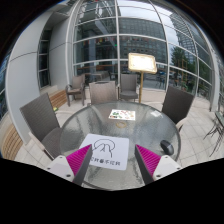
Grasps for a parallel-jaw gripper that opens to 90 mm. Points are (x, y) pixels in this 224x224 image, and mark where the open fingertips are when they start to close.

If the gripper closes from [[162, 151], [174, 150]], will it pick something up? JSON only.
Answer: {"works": true}

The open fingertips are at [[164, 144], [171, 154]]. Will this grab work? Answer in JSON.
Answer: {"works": false, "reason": "finger_hits_object"}

